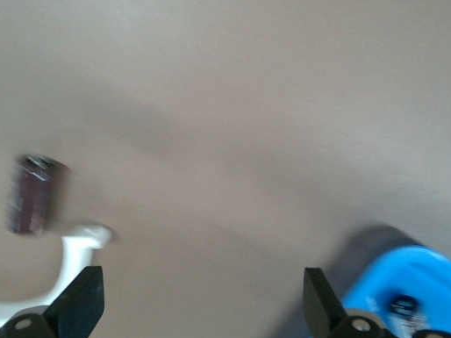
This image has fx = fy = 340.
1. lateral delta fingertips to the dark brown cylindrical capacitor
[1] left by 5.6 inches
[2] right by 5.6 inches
1
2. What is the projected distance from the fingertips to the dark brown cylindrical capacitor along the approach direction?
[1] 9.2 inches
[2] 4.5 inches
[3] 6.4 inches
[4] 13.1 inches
2
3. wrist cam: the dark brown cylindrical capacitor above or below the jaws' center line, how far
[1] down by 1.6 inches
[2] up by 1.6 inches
2
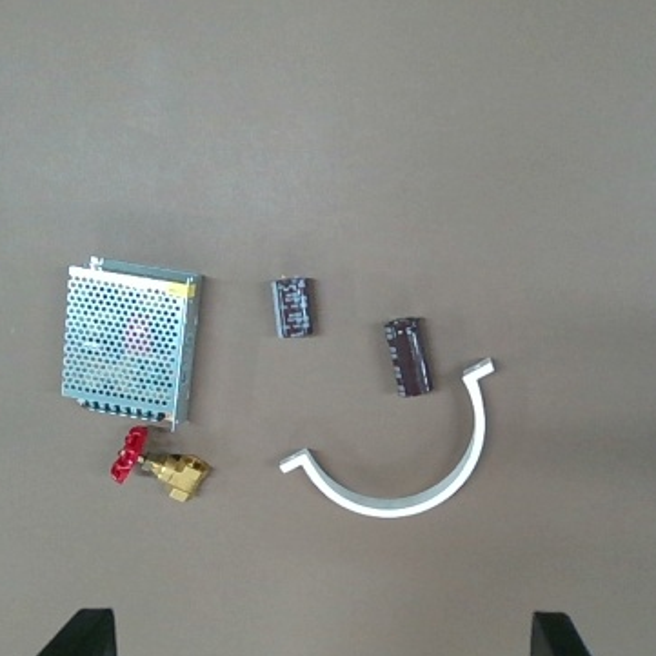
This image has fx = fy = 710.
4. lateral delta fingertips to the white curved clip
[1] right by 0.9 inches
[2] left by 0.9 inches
1
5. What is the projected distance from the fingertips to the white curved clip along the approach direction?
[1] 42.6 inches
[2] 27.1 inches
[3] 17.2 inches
3
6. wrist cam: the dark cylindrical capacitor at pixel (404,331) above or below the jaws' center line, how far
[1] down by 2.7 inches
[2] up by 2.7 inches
2
